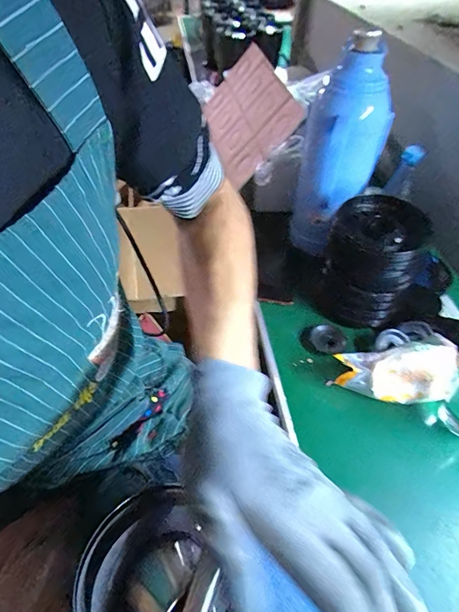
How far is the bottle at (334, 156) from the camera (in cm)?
62.7
